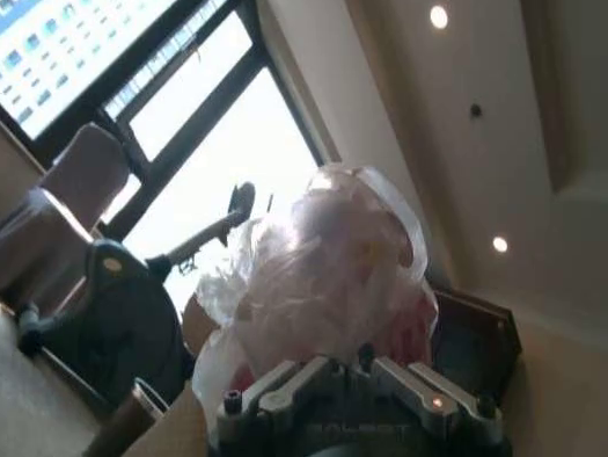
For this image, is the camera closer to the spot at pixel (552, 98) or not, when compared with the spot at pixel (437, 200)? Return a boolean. True
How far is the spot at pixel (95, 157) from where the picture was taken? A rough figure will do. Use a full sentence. Along the camera's viewing axis, the spot at pixel (95, 157) is 2.6 meters out.
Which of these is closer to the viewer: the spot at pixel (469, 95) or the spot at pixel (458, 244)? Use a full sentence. In the comparison between the spot at pixel (469, 95) and the spot at pixel (458, 244), the closer to the camera is the spot at pixel (469, 95).
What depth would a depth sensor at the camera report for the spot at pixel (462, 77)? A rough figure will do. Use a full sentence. The z-distance from the camera to the spot at pixel (462, 77) is 2.4 meters.
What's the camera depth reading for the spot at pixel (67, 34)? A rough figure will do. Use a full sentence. In this image, the depth of the spot at pixel (67, 34) is roughly 2.6 meters.
